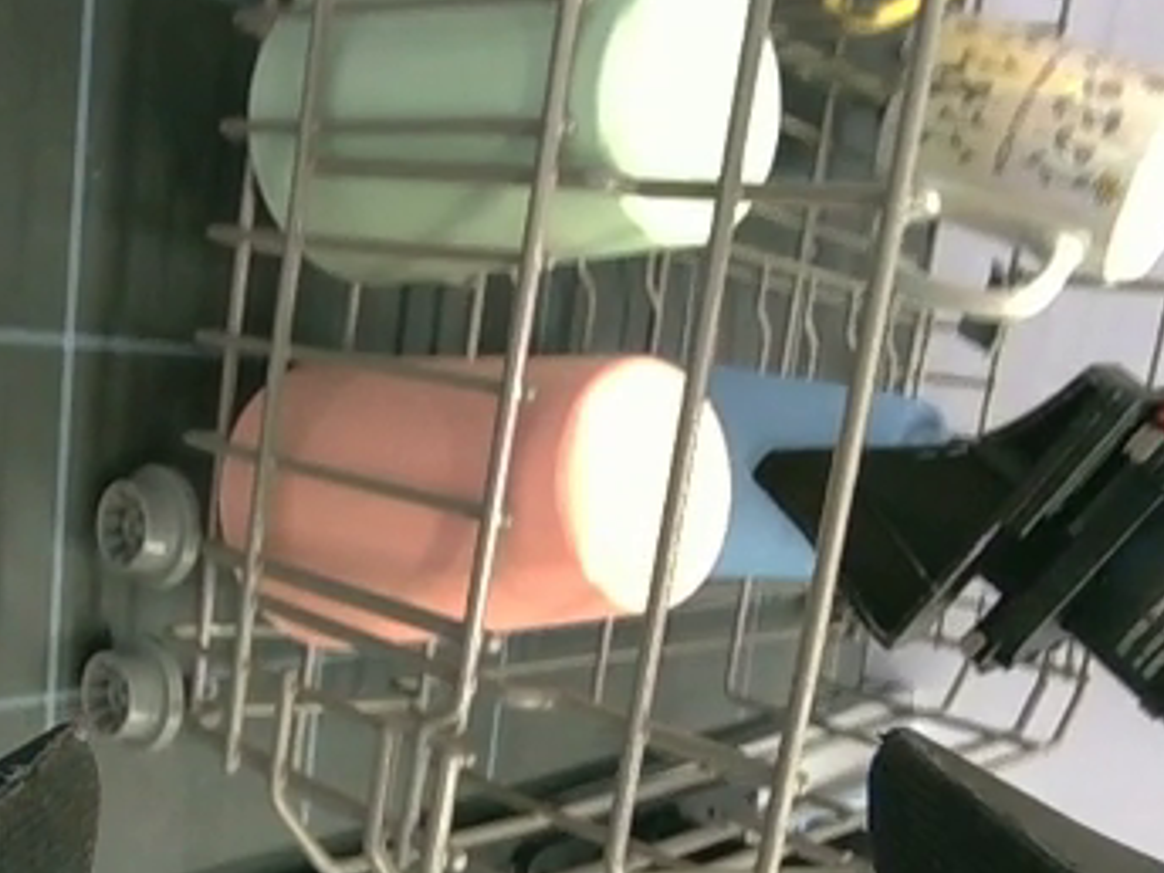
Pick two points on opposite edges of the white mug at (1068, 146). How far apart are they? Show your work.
Actual size ≈ 10.7 cm
Edges: (1043, 307), (1084, 50)
Apparent size = √((1084 − 1043)² + (307 − 50)²) = 260 px
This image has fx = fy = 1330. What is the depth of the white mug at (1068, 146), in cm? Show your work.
Distance = focal length × actual size ÷ apparent size = 1330 × 10.7 ÷ 260 = 54.7 cm
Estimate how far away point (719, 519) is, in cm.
33.1
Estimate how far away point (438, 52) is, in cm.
31.3
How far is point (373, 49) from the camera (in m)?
0.327
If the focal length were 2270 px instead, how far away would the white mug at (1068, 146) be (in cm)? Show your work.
Distance = focal length × actual size ÷ apparent size = 2270 × 10.7 ÷ 260 = 93.4 cm
